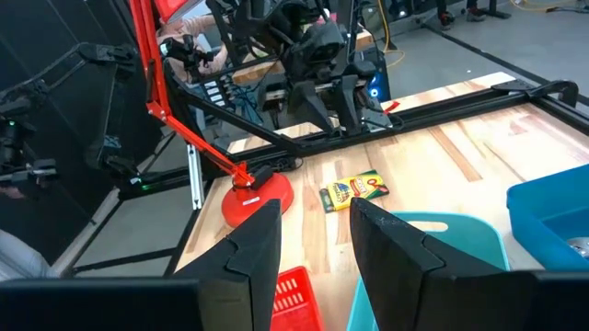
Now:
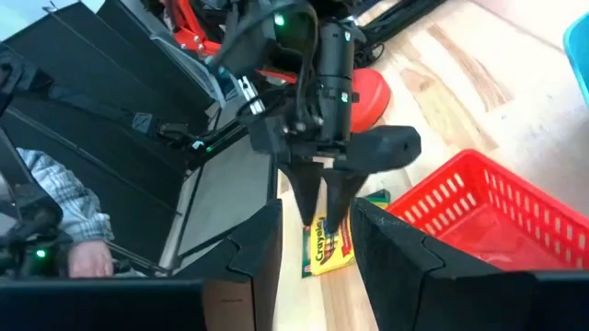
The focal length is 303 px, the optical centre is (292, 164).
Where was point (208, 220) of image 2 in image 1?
[122, 238]
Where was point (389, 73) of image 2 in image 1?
[298, 184]
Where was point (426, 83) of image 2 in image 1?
[315, 205]
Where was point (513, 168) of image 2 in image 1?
[328, 290]
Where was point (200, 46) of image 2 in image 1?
[163, 118]
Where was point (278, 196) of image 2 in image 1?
[182, 253]
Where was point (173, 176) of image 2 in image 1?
[103, 181]
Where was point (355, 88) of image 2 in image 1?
[269, 189]
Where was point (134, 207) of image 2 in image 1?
[47, 201]
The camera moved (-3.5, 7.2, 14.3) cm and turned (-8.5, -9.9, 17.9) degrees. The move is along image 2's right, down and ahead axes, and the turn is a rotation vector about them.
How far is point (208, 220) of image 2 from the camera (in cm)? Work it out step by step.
Same point in image 1: (122, 238)
Lens distortion: small
With the camera's turn undone = (122, 238) rotated by (8.5, 9.9, -17.9) degrees = (209, 225)
Parallax in y = 225 - 220 = 5 px, too small to triangulate
Depth by eye ≈ 222.3 cm
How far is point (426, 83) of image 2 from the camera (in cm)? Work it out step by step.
Same point in image 1: (315, 205)
Lens distortion: small
With the camera's turn undone = (315, 205) rotated by (8.5, 9.9, -17.9) degrees = (373, 143)
Parallax in y = 143 - 83 = 60 px
Pixels from centre = 143 - 164 = -21 px
Depth = (focal length × move down - pixels from centre × move ahead) / parallax = (303 × 7.2 - (-21) × 14.3) / 60 = (2181.6 - (-300.3)) / 60 = 2481.9 / 60 = 41.4 cm
